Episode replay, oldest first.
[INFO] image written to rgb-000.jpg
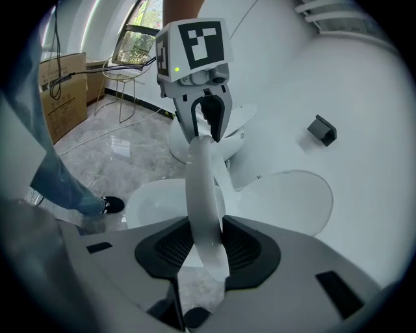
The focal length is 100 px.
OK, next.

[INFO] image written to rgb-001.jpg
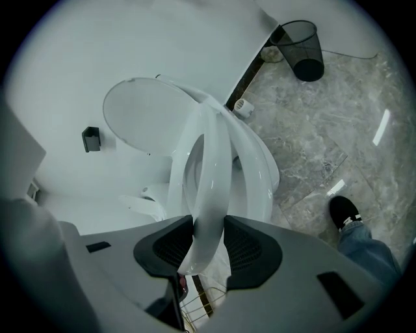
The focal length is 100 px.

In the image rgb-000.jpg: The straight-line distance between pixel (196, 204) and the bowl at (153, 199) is 31.2 centimetres.
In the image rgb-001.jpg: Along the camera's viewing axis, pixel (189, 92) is 32.9 centimetres out.
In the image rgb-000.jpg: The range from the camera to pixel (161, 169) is 85.2 centimetres.
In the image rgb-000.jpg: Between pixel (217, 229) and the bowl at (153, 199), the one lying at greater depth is the bowl at (153, 199).
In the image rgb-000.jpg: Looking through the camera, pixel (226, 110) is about 16.2 centimetres away.
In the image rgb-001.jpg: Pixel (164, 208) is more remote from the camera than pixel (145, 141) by 26.2 centimetres.
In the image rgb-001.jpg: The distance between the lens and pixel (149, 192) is 75.4 centimetres.
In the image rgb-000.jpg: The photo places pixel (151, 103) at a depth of 117.8 centimetres.
